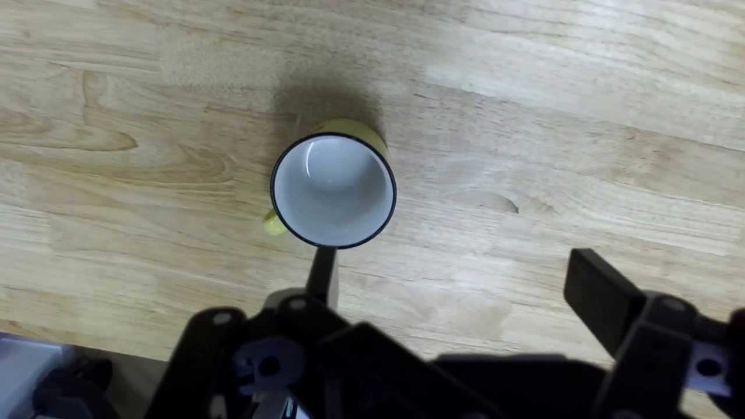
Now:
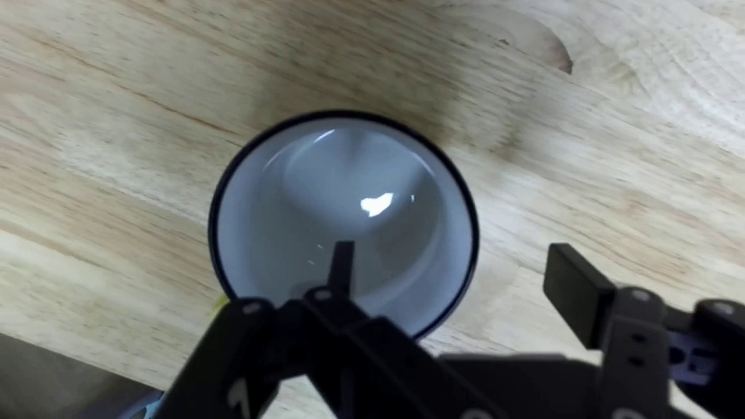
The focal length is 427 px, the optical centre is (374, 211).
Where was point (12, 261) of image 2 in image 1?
hidden
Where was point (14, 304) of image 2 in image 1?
hidden
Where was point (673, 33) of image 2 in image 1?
[566, 186]
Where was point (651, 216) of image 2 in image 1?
hidden
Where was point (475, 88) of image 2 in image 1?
[471, 227]
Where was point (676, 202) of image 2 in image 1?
hidden
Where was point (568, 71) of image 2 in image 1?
[516, 212]
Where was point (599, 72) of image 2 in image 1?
[532, 210]
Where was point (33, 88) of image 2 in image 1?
[253, 264]
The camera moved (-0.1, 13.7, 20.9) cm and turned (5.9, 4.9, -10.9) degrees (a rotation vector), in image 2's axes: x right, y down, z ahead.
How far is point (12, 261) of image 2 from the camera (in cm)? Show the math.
Same point in image 1: hidden, so can't triangulate
Depth ≈ 25.4 cm
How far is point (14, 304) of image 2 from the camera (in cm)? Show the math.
Same point in image 1: hidden, so can't triangulate
Depth ≈ 26.3 cm
